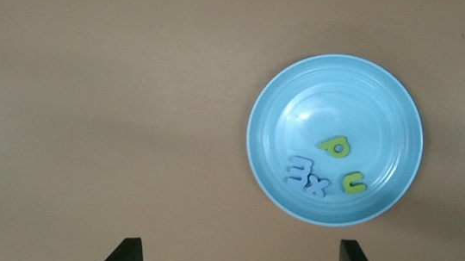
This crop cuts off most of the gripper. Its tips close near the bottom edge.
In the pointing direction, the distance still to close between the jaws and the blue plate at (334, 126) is 24.3 cm.
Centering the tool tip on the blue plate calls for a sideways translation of 9.7 cm right.
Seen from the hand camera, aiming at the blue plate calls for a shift up.
